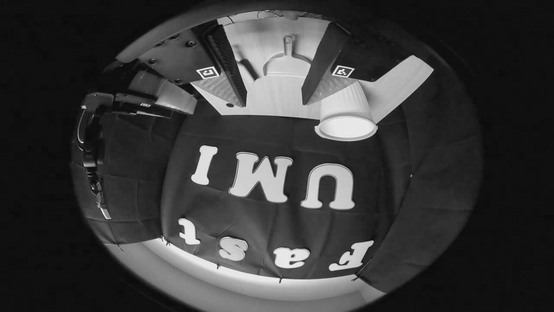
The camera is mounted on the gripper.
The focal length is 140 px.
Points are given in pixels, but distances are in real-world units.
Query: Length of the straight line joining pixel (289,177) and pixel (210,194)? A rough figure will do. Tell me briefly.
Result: About 422 millimetres apart.
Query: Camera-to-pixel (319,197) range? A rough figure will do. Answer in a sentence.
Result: It's roughly 600 millimetres from the lens.
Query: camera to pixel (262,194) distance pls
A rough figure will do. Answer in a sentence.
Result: I'd say 620 millimetres.
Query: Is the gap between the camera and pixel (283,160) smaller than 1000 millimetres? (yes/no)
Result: Yes.
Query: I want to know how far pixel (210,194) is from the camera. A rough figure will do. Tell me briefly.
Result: About 626 millimetres from the camera.
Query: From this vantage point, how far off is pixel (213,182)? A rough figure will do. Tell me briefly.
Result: Roughly 640 millimetres from the viewpoint.
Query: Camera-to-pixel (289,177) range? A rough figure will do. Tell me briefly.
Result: 637 millimetres from the camera.
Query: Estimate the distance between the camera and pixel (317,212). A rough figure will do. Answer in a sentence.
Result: I'd say 583 millimetres.
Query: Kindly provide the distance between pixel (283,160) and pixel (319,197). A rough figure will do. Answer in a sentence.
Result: My estimate is 263 millimetres.
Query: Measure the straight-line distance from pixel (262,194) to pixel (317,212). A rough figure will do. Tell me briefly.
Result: approx 285 millimetres
